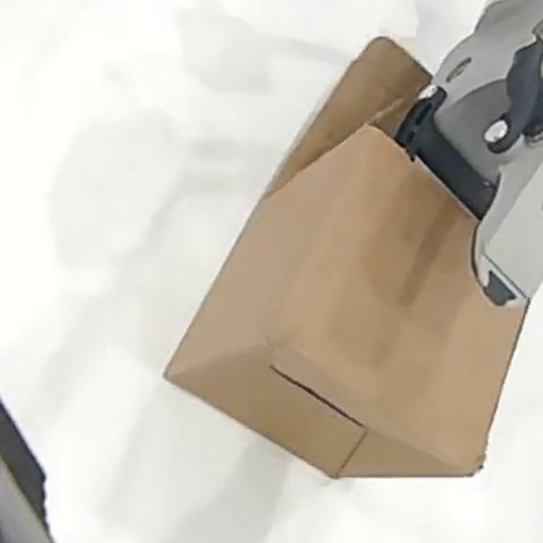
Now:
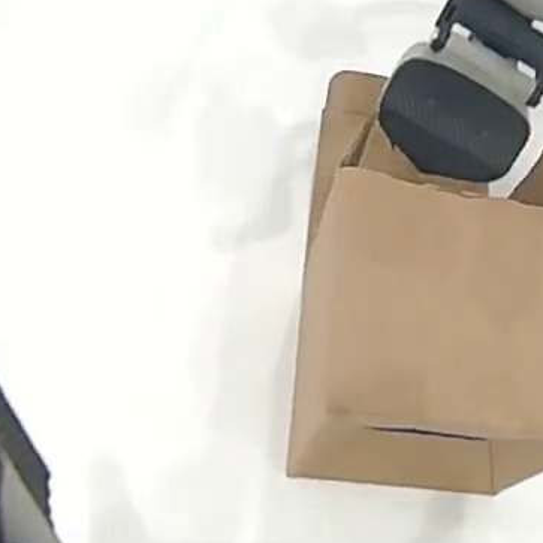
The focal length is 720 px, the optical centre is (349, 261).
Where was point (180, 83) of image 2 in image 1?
[139, 5]
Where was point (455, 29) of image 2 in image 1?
moved
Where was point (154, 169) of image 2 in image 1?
[95, 89]
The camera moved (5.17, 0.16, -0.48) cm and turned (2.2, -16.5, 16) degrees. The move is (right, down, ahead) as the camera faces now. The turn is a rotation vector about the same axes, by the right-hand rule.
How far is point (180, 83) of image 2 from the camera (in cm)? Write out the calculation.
Same point in image 1: (139, 5)
Lens distortion: small
Corrected for the turn = (139, 5) rotated by (-2.2, 16.5, -16) degrees = (297, 83)
Disparity in x = 297 - 180 = 117 px
Pixels from centre = 297 - 349 = -52 px
Depth = (focal length · move right - pixels from centre · move ahead) / disparity = (720 · 5.17 - (-52) · (-0.48)) / 117 = (3722.4 - 24.96) / 117 = 3697.44 / 117 = 31.6 cm
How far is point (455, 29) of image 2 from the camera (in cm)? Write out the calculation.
Same point in image 1: it moved, so can't triangulate
Depth ≈ 26.6 cm
